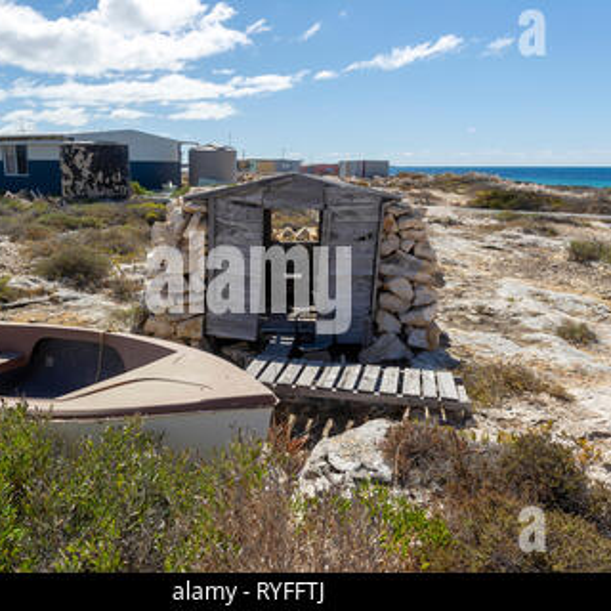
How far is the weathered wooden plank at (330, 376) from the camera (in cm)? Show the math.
Opposite edges: (336, 364), (323, 388)
True span ≈ 33.0 cm
Span in pixels = sqrt((336 - 323)^2 + (388 - 364)^2) = 27 px
Focal length ≈ 510 px
Distance = focal length * true span / span in pixels = 510 * 33.0 / 27 = 623.3 cm
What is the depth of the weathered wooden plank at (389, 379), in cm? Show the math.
Opposite edges: (389, 366), (389, 394)
True span ≈ 32.0 cm
Span in pixels = 394 - 366 = 28 px
Distance = focal length * true span / span in pixels = 510 * 32.0 / 28 = 582.9 cm
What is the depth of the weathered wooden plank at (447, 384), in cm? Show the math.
Opposite edges: (444, 371), (449, 400)
True span ≈ 33.2 cm
Span in pixels = sqrt((449 - 444)^2 + (400 - 371)^2) = 29 px
Distance = focal length * true span / span in pixels = 510 * 33.2 / 29 = 583.9 cm
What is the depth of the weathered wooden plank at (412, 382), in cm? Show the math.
Opposite edges: (411, 368), (411, 396)
True span ≈ 31.7 cm
Span in pixels = 396 - 368 = 28 px
Distance = focal length * true span / span in pixels = 510 * 31.7 / 28 = 577.4 cm
